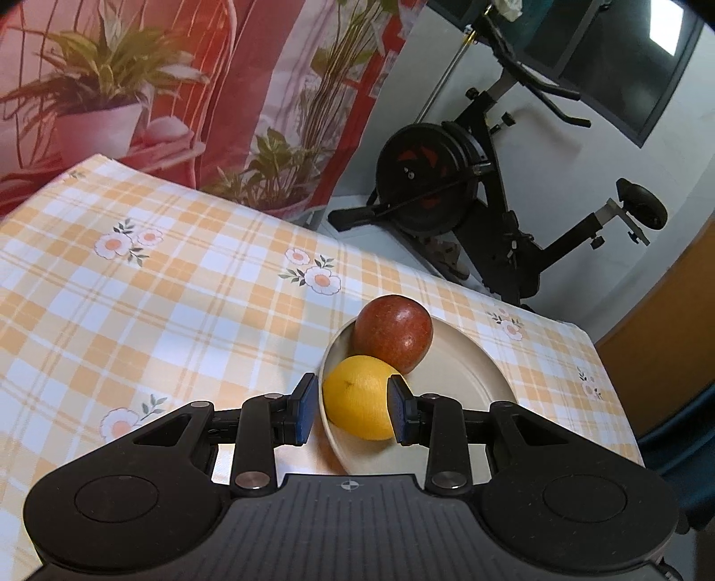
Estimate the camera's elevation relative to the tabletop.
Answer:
212 mm.
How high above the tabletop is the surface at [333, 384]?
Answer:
41 mm.
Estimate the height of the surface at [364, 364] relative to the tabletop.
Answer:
55 mm.
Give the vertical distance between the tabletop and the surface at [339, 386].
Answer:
43 mm.
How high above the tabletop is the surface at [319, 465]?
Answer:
0 mm.
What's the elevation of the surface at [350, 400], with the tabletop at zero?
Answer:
43 mm.
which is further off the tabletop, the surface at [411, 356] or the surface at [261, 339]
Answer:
The surface at [411, 356].
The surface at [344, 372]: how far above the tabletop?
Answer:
49 mm.
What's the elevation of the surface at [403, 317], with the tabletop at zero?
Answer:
63 mm.
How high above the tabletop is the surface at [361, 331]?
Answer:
41 mm.
